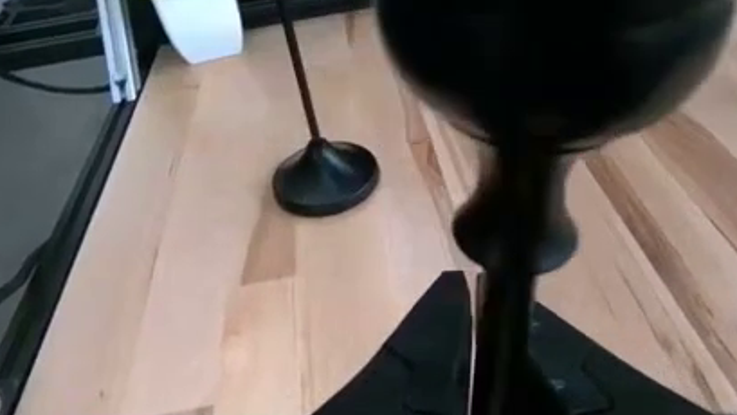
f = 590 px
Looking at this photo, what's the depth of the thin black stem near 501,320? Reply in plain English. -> Roughly 75 millimeters from the viewpoint.
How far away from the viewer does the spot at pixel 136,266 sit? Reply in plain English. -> Roughly 374 millimeters.
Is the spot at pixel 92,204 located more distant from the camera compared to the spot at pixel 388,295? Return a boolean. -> true
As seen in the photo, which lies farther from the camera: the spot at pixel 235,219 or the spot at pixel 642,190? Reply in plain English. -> The spot at pixel 235,219, it's more distant.
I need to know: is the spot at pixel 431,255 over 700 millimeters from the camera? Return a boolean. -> false
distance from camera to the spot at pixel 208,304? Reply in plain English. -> That's 337 millimeters.
